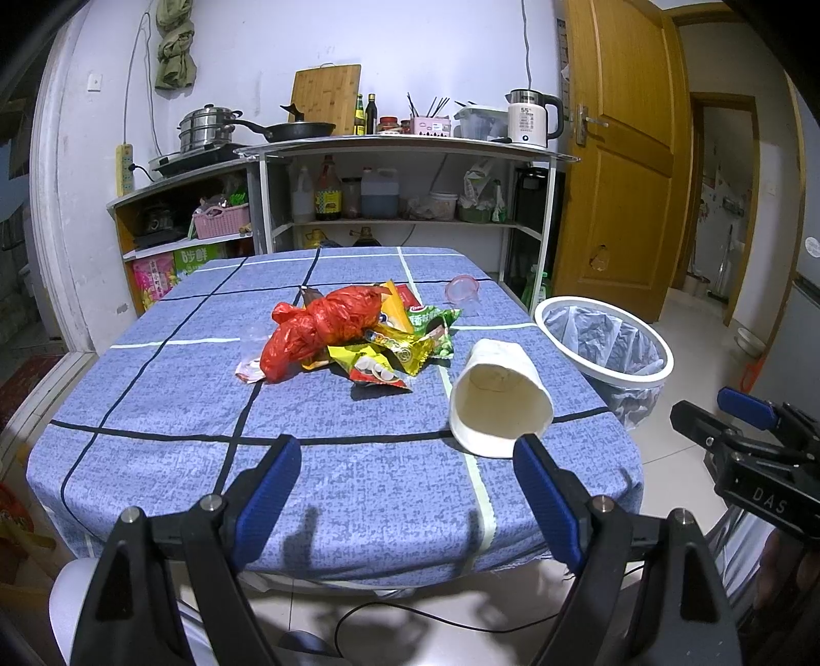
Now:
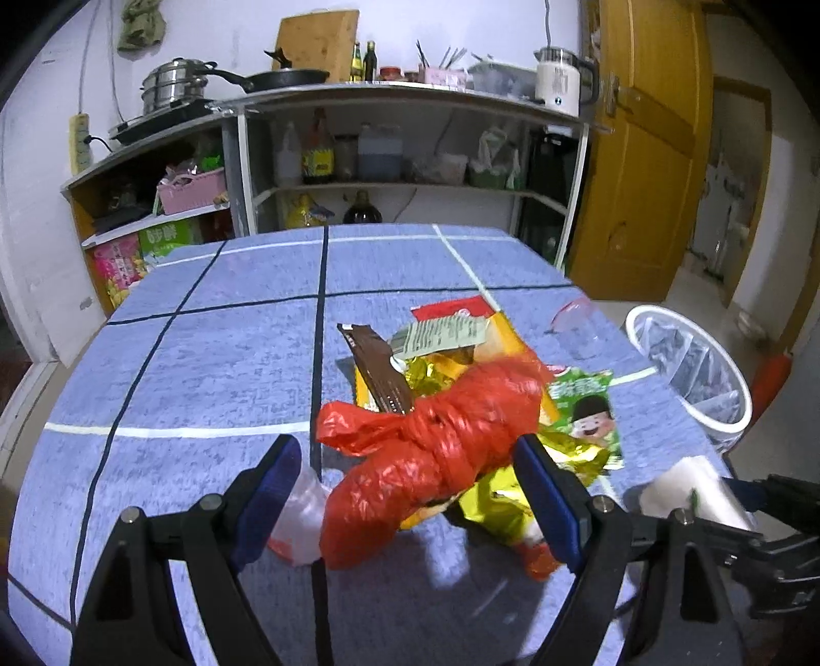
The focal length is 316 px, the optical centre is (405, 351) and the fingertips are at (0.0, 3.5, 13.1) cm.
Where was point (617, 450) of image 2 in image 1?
[449, 347]
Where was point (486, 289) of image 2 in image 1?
[414, 282]
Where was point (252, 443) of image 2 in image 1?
[245, 343]
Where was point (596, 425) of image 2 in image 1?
[435, 333]
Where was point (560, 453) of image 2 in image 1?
[397, 338]
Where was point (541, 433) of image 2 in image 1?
[393, 332]
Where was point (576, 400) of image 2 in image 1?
[428, 322]
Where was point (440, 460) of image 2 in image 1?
[315, 321]
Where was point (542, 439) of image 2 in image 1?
[389, 333]
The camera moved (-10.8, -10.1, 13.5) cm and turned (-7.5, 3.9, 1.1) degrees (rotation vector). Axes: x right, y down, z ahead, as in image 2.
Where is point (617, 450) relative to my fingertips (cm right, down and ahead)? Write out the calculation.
Same point in image 1: (449, 347)
Lens distortion: too large to triangulate
Depth ≈ 15.2 cm
Right of the camera ≈ 12.8 cm
Down from the camera ≈ 6.0 cm
From the fingertips = (right, down, depth) − fingertips = (12.8, 6.0, 15.2) − (0.0, 3.5, 13.1) = (12.8, 2.5, 2.1) cm
Between the fingers? no
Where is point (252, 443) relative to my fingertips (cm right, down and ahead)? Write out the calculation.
Same point in image 1: (245, 343)
Lens distortion: too large to triangulate
Depth ≈ 16.6 cm
Right of the camera ≈ -9.1 cm
Down from the camera ≈ 5.5 cm
From the fingertips = (right, down, depth) − fingertips = (-9.1, 5.5, 16.6) − (0.0, 3.5, 13.1) = (-9.1, 2.0, 3.5) cm
Between the fingers? no
